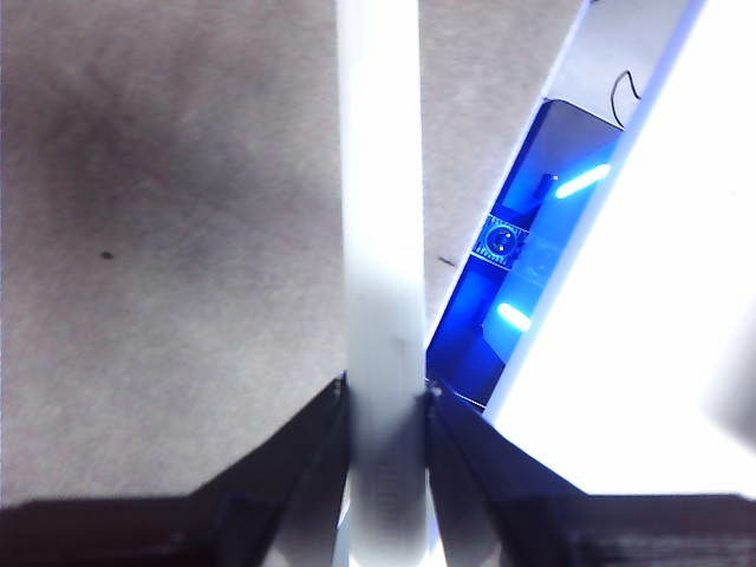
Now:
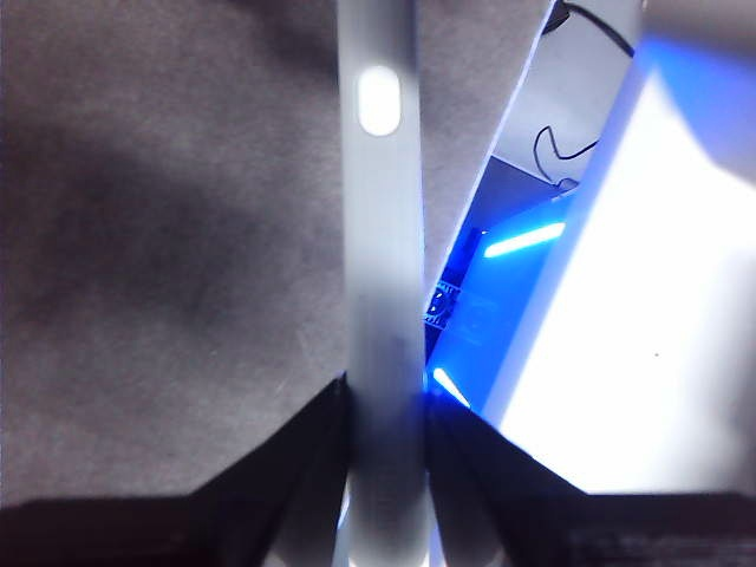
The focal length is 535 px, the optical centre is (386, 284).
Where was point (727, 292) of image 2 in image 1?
out of view
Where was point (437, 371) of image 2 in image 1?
[503, 306]
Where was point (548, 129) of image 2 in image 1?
[628, 73]
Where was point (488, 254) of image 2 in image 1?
[556, 197]
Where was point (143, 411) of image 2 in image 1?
[280, 215]
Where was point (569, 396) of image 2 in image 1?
[646, 228]
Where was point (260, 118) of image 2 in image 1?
out of view
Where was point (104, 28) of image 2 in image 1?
out of view
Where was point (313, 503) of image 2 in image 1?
on the gripper
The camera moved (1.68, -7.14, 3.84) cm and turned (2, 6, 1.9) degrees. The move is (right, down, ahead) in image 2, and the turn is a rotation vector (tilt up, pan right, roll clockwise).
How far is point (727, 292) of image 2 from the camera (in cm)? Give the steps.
Same point in image 1: out of view, so can't triangulate
Depth ≈ 24.7 cm
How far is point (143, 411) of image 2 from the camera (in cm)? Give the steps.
Same point in image 1: (280, 215)
Lens distortion: small
With the camera's turn undone = (280, 215) rotated by (-2, -6, -1.9) degrees = (219, 237)
Parallax in y = 237 − 411 = -174 px
Pixels from centre = 237 − 284 = -47 px
Depth = (focal length × move down − pixels from centre × move ahead) / parallax = (535 × (-7.14) − (-47) × 3.84) / (-174) = (-3819.9 − (-180.48)) / (-174) = -3639.42 / (-174) = 20.9 cm
